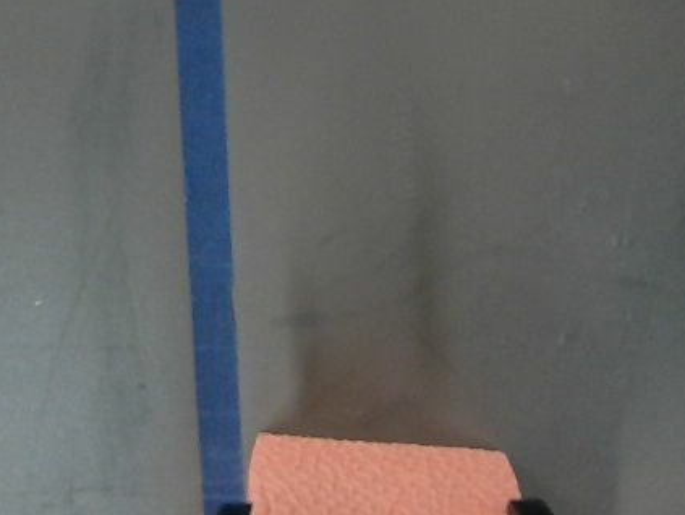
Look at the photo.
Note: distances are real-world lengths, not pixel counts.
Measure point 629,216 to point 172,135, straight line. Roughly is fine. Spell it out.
ten centimetres
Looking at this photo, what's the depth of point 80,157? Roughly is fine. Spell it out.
seventeen centimetres
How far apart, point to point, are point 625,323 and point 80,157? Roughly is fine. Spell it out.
thirteen centimetres
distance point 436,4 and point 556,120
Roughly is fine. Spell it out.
four centimetres
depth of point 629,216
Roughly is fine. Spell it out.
seventeen centimetres
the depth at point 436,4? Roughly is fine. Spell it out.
seventeen centimetres
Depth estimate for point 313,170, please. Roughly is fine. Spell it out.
seventeen centimetres
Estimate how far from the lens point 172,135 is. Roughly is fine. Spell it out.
seventeen centimetres
